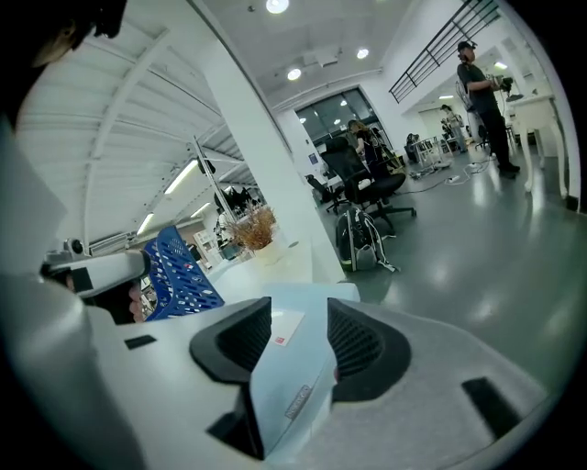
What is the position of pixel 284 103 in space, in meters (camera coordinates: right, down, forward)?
(-0.443, -5.356, 4.598)

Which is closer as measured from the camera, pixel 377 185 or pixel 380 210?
pixel 377 185

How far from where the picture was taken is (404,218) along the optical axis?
4.099ft

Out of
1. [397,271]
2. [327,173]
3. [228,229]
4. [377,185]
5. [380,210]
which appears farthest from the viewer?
[327,173]

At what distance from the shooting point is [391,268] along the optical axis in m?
0.767

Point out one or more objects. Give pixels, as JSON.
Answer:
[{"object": "folder", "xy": [291, 372]}]

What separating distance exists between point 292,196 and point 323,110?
6892 mm

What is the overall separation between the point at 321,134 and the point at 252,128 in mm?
6099

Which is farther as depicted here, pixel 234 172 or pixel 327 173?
pixel 327 173

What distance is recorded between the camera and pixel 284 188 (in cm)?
81.3

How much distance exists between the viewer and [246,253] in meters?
1.645

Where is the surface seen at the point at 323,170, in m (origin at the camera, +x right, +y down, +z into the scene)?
(1.145, -2.471, 5.347)

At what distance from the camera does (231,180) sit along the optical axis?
4.353ft

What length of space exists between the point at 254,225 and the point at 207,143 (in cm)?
125.9

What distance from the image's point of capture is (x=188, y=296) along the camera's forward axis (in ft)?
1.140

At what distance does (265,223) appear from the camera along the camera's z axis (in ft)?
1.735

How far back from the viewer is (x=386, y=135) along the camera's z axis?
466.9 centimetres

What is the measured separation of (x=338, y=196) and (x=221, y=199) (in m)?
2.905
